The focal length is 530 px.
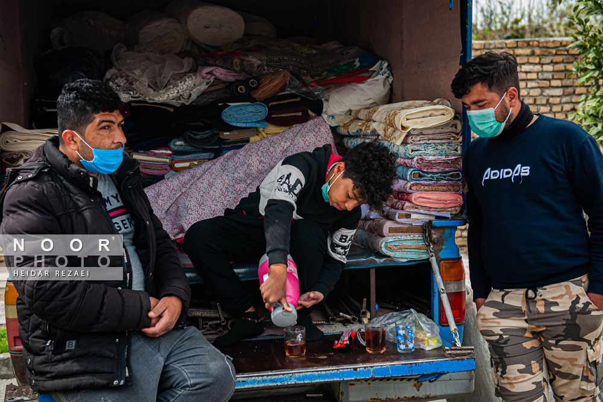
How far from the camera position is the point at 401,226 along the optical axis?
318 cm

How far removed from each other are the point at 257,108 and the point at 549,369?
2.73m

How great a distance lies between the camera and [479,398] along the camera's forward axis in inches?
124

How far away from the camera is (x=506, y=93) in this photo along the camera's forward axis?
2.29 meters

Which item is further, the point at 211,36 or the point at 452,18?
the point at 211,36

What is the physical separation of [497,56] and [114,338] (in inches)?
78.3

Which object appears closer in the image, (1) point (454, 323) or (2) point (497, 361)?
(2) point (497, 361)

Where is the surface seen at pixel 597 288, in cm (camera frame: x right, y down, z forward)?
(118, 35, 212)

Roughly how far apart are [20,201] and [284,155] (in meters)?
2.23

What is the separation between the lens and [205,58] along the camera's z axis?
4242mm

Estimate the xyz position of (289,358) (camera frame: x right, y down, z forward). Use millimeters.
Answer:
(-61, 785, 2635)

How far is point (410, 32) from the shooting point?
3.73 m

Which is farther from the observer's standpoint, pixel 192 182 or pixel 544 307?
pixel 192 182

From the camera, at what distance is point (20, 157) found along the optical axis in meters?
3.17

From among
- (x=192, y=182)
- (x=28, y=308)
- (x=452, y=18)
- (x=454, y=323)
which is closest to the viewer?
(x=28, y=308)

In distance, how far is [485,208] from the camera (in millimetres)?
2416

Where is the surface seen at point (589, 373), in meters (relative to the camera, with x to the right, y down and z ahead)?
(1.18, 0.71, 2.17)

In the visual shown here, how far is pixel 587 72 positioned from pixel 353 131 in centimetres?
364

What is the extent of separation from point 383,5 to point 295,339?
2.65 m

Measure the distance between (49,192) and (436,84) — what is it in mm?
2425

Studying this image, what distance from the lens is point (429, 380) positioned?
2645mm

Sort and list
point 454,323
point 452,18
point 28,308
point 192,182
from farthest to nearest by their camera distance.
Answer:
point 192,182, point 452,18, point 454,323, point 28,308

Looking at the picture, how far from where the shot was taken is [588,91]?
24.7 ft
